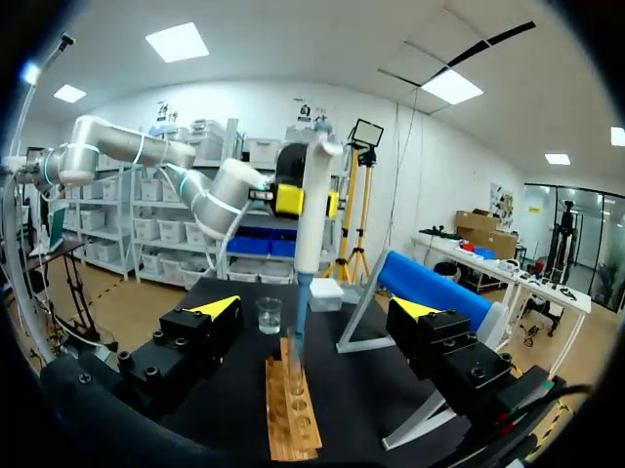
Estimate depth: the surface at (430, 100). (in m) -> Approximately 2.12 m
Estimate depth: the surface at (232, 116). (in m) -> Approximately 2.11 m
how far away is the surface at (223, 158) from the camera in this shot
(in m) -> Approximately 1.70 m
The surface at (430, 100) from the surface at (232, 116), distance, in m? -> Approximately 2.62 m
